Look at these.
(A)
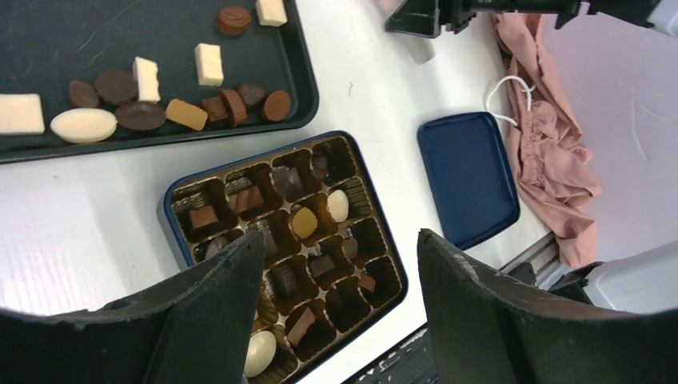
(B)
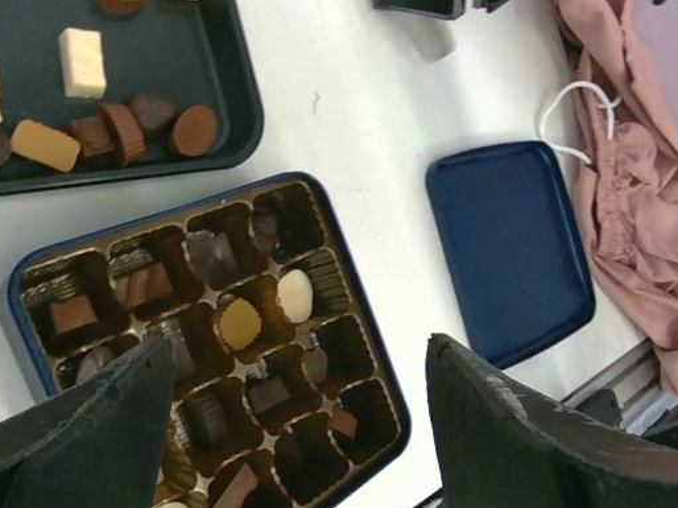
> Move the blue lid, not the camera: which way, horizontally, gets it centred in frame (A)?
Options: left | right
left
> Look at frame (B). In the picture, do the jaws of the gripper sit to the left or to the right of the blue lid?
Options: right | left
left
